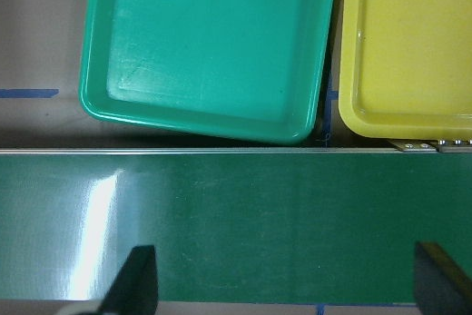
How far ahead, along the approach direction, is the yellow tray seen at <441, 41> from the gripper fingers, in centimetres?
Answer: 30.5
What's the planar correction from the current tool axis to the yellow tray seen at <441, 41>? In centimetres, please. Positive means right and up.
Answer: (+19.2, +8.9)
